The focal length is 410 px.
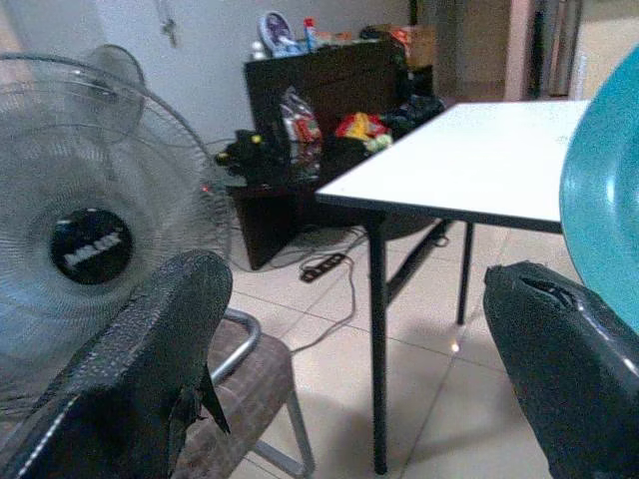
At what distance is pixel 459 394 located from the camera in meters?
0.980

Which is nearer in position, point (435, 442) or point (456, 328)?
point (435, 442)

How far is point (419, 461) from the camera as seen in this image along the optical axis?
0.853 m

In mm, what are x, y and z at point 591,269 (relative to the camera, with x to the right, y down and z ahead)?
(133, 15, 205)

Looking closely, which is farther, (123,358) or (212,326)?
(212,326)

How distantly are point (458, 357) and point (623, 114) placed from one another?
0.965m

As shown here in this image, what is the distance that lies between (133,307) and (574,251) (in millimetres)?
215

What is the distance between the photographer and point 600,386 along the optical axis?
2.42 inches

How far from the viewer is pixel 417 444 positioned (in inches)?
34.85

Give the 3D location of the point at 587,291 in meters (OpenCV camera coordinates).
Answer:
(0.049, 0.010, 0.078)

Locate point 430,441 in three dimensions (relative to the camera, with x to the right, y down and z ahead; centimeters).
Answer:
(22.4, 43.9, 88.6)

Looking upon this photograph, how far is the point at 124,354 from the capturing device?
61 millimetres

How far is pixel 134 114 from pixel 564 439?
0.513m

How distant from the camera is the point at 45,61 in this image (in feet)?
1.399

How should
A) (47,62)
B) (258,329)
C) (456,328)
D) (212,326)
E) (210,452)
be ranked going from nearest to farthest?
(212,326), (47,62), (210,452), (258,329), (456,328)

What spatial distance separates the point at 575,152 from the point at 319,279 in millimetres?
1299

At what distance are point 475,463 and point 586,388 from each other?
92.2 centimetres

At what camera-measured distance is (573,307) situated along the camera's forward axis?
0.240 ft

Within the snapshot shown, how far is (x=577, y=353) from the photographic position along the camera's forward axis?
68mm

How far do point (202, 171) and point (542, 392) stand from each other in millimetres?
489

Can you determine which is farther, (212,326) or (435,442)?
(435,442)

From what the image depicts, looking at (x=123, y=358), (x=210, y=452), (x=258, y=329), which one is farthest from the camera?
(x=258, y=329)

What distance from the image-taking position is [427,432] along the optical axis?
90.5 centimetres
